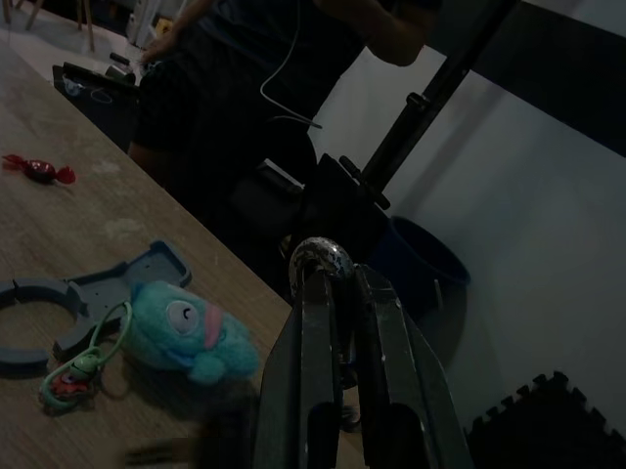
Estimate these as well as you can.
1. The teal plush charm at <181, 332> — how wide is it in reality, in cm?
5.0 centimeters
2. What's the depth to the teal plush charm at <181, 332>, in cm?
25.1 centimeters
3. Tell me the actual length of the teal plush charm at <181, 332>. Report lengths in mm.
89 millimeters
